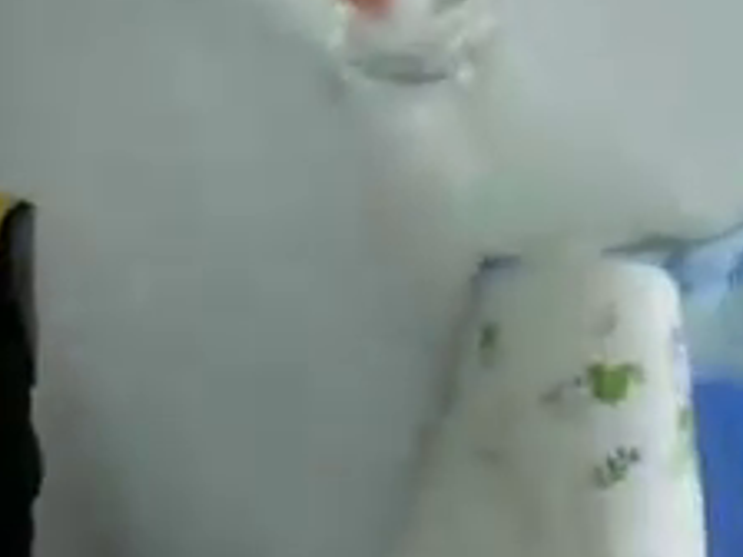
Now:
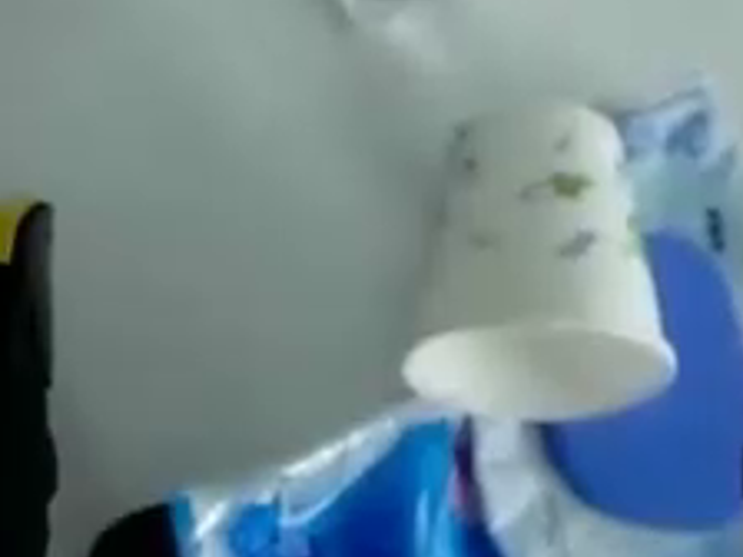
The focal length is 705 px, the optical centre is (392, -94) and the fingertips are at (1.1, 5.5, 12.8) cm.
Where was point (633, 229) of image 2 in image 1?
[685, 418]
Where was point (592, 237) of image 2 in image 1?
[634, 455]
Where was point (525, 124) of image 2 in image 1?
[562, 287]
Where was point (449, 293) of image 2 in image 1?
[446, 513]
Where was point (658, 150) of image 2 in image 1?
[721, 283]
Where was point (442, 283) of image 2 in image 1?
[444, 486]
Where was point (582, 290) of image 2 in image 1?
[615, 530]
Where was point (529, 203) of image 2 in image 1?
[557, 409]
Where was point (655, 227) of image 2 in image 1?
[710, 372]
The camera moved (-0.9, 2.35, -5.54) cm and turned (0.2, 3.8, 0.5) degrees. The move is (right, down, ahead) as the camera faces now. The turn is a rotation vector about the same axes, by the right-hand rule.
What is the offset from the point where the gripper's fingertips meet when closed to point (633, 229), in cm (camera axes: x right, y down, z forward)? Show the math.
Match in image 1: (685, 418)
Lens distortion: too large to triangulate
Depth by eye ≈ 17.0 cm
Right of the camera ≈ 6.6 cm
Down from the camera ≈ 8.8 cm
From the fingertips = (right, down, depth) - fingertips = (6.6, 8.8, 17.0) - (1.1, 5.5, 12.8) = (5.5, 3.3, 4.2) cm
Between the fingers? no
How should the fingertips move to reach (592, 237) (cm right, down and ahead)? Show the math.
Match in image 1: (634, 455)
Lens distortion: too large to triangulate
Depth by eye ≈ 15.7 cm
Right of the camera ≈ 5.0 cm
Down from the camera ≈ 8.2 cm
From the fingertips = (right, down, depth) - fingertips = (5.0, 8.2, 15.7) - (1.1, 5.5, 12.8) = (3.9, 2.7, 2.9) cm
Between the fingers? no
